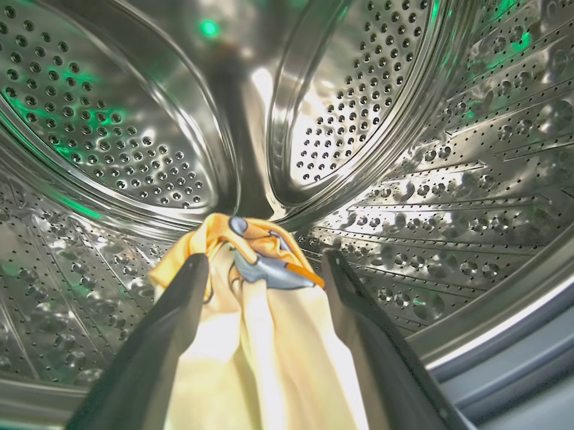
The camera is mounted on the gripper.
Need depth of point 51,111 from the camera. Approximately 10.9 in.
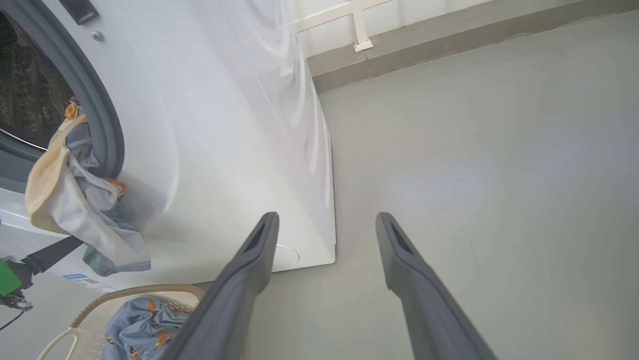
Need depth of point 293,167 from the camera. Approximately 11.3 in.
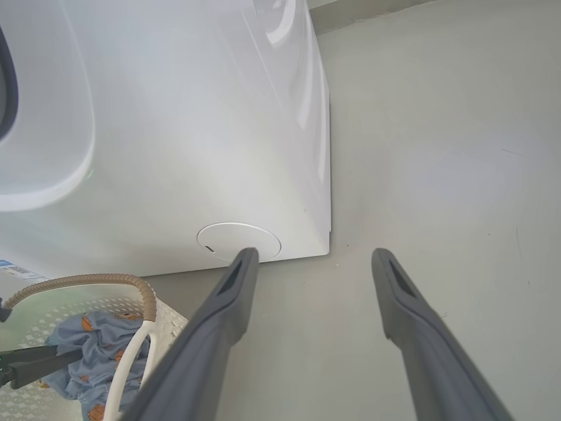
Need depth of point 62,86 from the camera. Approximately 8.3 in.
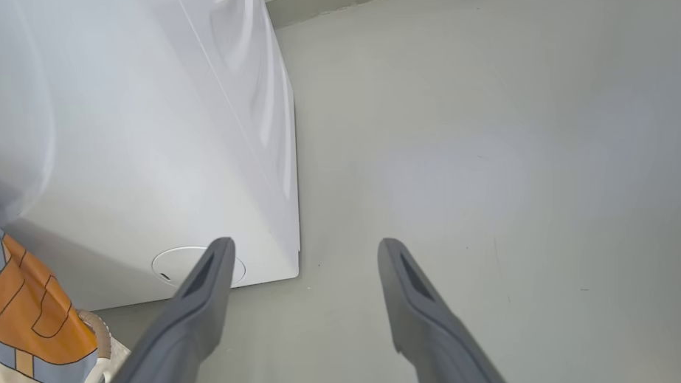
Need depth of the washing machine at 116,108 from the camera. Approximately 8.4 in.
